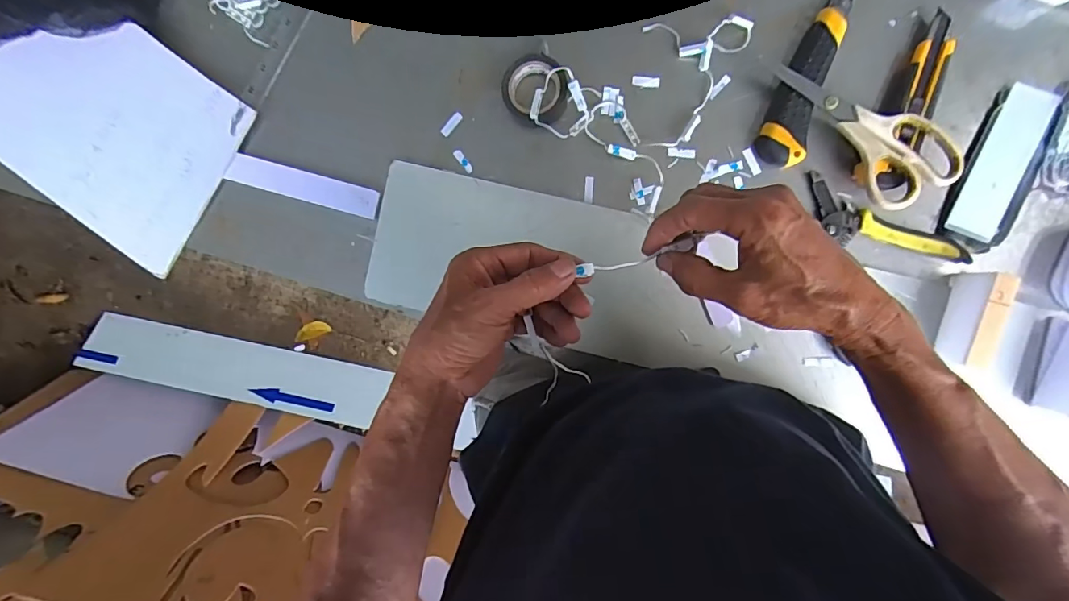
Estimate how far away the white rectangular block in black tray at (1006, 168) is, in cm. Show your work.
Edges: (1037, 88), (963, 247)
True size ≈ 15.4 cm
Apparent size = √((1037 - 963)² + (247 - 88)²) = 175 px
Focal length ≈ 500 px
Distance from the camera = focal length · true size / apparent size = 500 · 15.4 / 175 = 44.0 cm
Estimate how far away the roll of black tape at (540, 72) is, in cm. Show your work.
Edges: (532, 53), (532, 126)
True size ≈ 6.8 cm
Apparent size = 126 - 53 = 73 px
Distance from the camera = focal length · true size / apparent size = 500 · 6.8 / 73 = 46.6 cm
